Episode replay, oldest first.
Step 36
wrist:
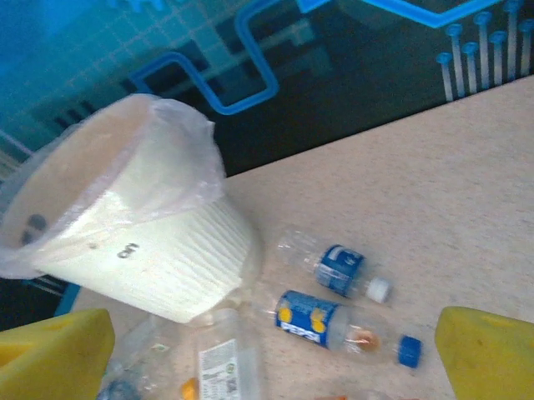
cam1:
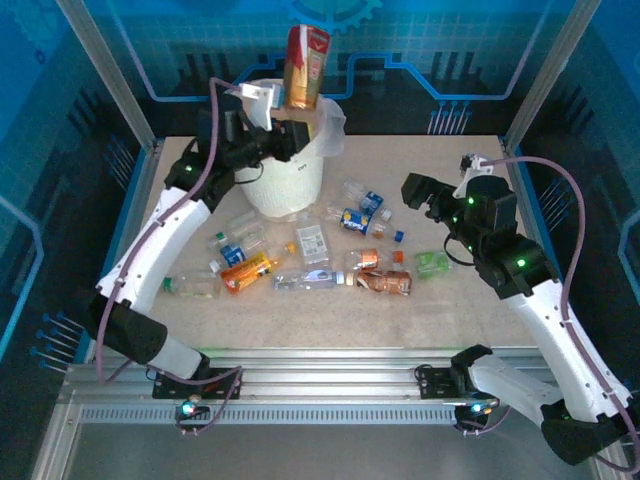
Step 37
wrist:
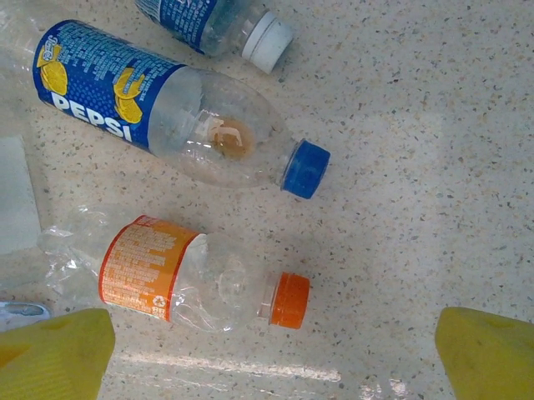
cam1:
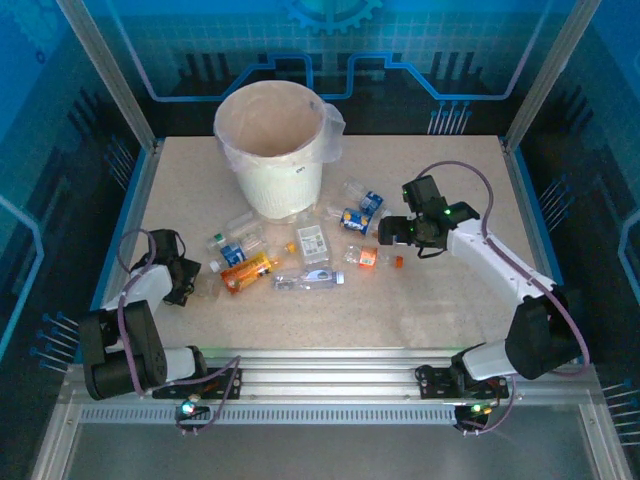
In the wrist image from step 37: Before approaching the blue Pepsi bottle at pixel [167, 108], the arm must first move 54 mm to the left and 41 mm up.
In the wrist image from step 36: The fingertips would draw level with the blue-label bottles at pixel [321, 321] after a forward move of 218 mm.
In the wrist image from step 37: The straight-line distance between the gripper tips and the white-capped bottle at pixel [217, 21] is 168 mm.
